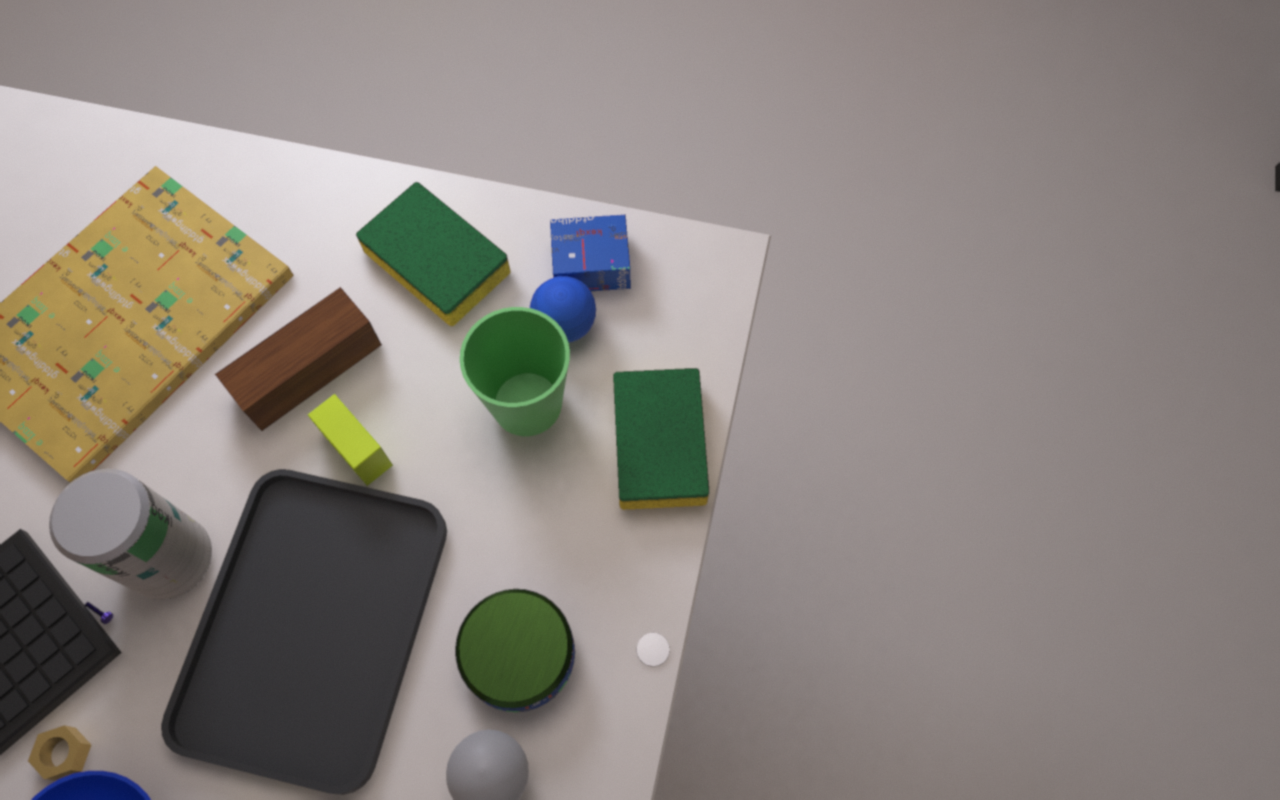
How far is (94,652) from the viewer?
78.3cm

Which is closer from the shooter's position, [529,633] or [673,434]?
[529,633]

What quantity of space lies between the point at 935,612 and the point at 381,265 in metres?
0.899

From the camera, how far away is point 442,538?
2.678 ft

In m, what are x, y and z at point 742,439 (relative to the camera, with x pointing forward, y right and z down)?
(1.524, 0.146, 0.056)

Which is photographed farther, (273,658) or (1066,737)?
(1066,737)

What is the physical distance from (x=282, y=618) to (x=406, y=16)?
4.299 ft

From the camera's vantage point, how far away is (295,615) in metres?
0.804

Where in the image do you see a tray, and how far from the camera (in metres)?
[307,632], 0.799 metres

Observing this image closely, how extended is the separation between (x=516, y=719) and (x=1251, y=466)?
1.210m

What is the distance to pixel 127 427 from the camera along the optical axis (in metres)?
0.854

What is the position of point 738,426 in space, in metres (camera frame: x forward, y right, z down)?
(1.532, 0.141, 0.038)

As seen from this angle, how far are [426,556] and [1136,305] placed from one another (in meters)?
1.231

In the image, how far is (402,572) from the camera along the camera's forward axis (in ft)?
2.678

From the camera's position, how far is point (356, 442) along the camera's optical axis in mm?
814

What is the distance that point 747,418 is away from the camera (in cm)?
153.7

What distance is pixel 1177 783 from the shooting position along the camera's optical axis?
1.347 meters

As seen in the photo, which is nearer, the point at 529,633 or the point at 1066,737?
the point at 529,633

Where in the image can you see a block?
(299, 359)
